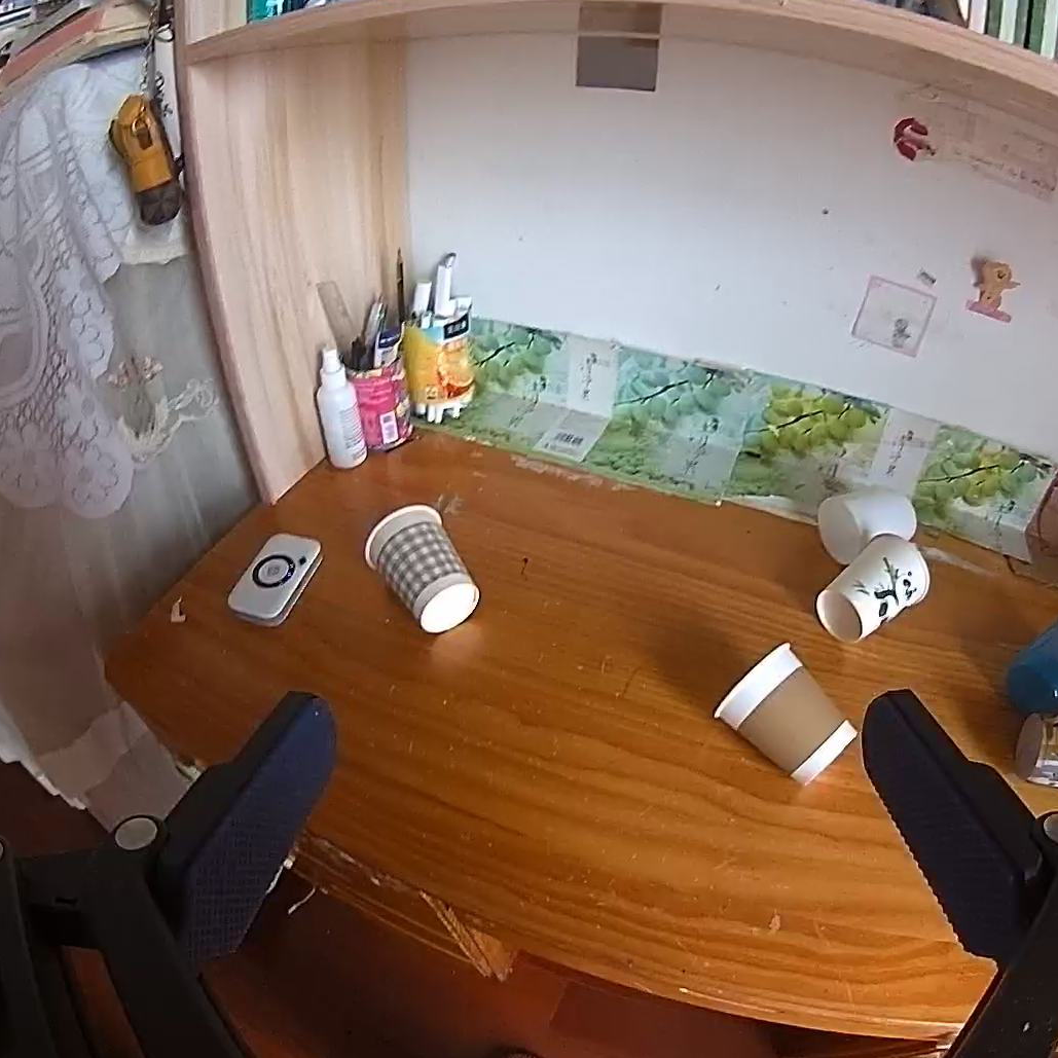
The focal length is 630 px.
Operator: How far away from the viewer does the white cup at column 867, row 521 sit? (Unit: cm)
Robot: 54.6 centimeters
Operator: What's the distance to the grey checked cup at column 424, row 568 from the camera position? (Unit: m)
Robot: 0.471 meters
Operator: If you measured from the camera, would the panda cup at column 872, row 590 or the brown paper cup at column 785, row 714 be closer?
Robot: the brown paper cup
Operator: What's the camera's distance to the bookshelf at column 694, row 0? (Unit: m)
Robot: 0.226 meters
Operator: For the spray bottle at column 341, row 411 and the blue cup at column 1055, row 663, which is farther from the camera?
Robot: the spray bottle
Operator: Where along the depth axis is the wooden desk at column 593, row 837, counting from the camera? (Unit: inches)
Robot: 14.6 inches
